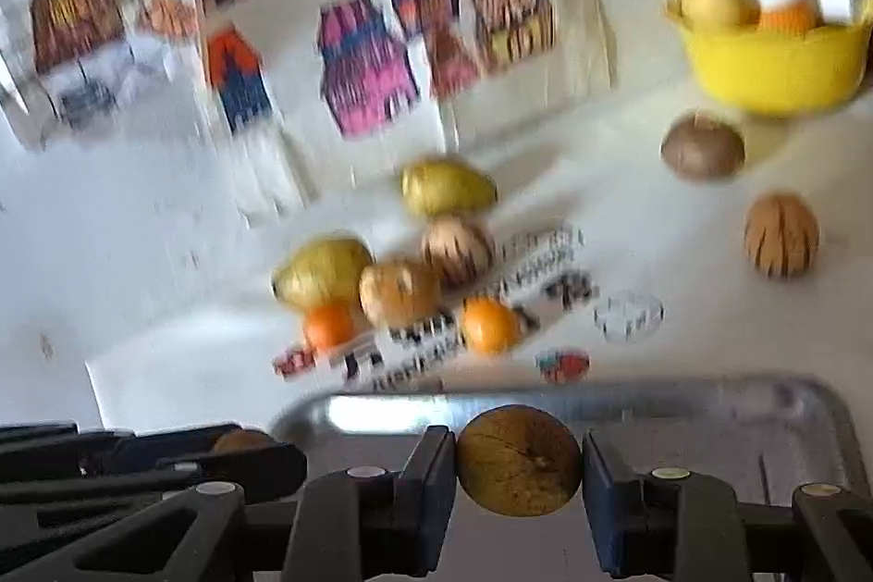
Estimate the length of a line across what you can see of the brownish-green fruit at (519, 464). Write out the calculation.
Physical size ≈ 2.2 cm
Edges: (519, 406), (519, 516)
Apparent size = 516 - 406 = 110 px
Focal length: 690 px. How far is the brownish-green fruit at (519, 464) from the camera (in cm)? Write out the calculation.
Depth = focal length · physical size / apparent size = 690 · 2.2 / 110 = 13.8 cm
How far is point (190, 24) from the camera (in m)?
0.441
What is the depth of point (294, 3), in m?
0.472
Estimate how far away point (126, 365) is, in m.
0.472
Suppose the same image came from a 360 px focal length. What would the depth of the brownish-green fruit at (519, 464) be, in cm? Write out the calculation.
Depth = focal length · physical size / apparent size = 360 · 2.2 / 110 = 7.2 cm
